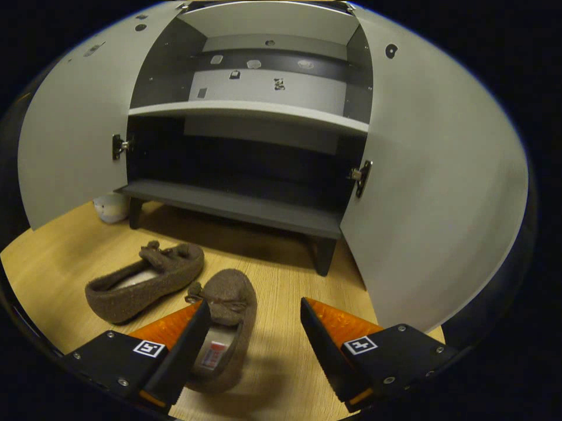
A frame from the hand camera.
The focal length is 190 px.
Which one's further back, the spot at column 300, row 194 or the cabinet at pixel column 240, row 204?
The spot at column 300, row 194.
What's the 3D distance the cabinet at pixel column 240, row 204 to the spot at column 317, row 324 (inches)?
11.1 inches.
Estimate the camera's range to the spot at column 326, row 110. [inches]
20.6 inches.
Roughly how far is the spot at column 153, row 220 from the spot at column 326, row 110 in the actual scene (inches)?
25.7 inches.
